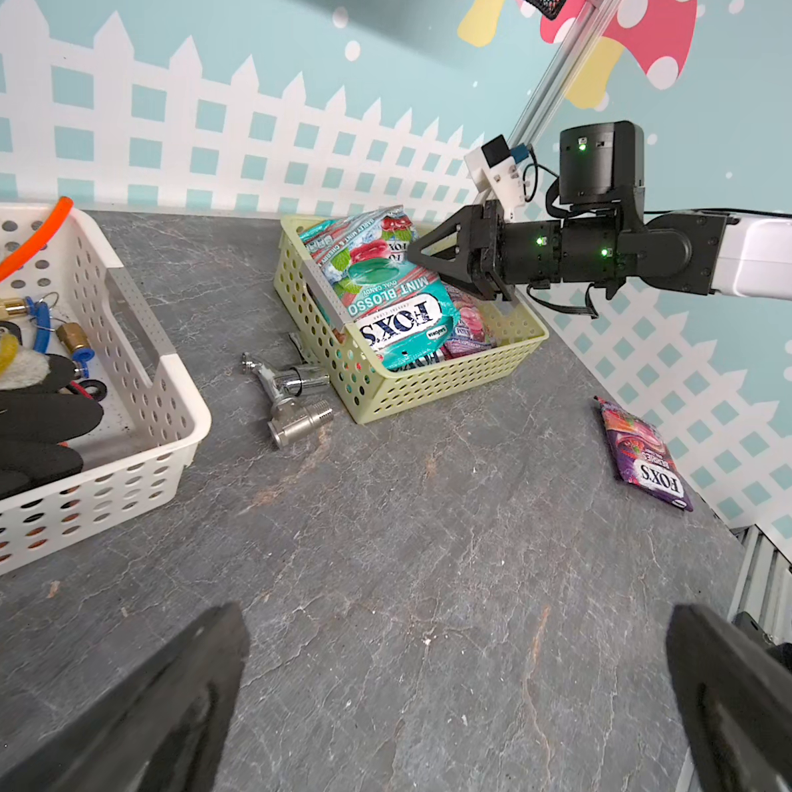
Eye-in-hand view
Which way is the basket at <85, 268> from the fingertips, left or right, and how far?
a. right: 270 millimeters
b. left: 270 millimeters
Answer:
b
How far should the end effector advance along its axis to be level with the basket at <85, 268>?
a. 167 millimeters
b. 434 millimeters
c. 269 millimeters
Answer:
c
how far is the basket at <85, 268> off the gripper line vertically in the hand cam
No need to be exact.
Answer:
up: 9 millimeters
